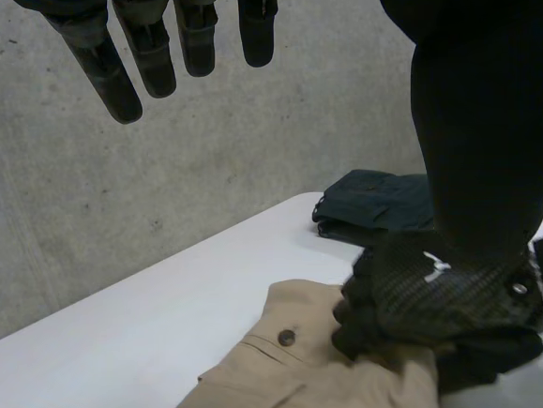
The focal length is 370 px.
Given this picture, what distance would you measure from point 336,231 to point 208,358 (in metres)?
0.323

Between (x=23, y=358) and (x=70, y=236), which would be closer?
(x=23, y=358)

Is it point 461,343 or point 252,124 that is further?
point 252,124

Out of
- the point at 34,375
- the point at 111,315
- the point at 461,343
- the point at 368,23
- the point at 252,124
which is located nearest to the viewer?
the point at 461,343

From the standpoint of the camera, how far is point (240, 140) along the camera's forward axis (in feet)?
2.836

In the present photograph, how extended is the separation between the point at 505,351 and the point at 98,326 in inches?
20.03

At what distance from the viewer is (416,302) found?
22.2 cm

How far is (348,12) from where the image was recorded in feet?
3.669

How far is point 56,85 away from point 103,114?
3.28 inches

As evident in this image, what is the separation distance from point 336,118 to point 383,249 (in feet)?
2.966

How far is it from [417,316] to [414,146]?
54.91 inches

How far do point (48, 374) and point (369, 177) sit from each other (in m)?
0.599

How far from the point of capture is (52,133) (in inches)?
23.32

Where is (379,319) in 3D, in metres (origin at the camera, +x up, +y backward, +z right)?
(-0.074, -0.235, 0.069)

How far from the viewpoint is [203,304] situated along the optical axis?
532 mm

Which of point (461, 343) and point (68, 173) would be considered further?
point (68, 173)

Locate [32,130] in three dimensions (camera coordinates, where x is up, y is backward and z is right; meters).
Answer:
(0.115, -0.572, -0.377)

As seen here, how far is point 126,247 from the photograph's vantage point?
691 mm

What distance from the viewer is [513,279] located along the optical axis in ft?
0.706

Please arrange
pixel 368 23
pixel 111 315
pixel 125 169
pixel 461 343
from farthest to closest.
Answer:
pixel 368 23 → pixel 125 169 → pixel 111 315 → pixel 461 343

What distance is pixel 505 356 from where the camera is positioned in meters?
0.215

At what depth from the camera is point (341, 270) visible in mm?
542

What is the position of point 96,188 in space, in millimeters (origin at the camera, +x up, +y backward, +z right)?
(28, -646, -310)
